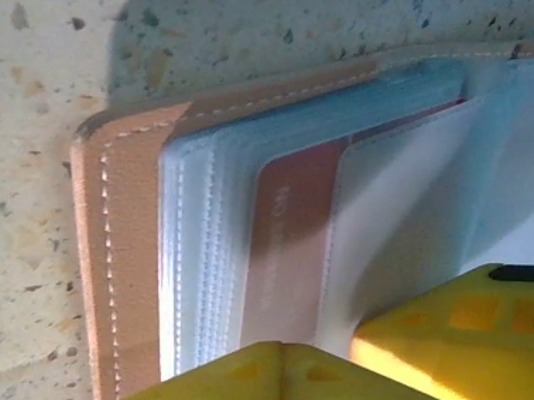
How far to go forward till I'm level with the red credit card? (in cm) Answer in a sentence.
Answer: Counting only the direction the gripper points, the red credit card is ahead of the jaw tips by 2 cm.
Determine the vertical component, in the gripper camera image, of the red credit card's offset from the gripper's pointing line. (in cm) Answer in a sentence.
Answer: Viewed through the wrist-mounted camera, the red credit card is displaced vertically from the gripper's boresight by 2 cm up.
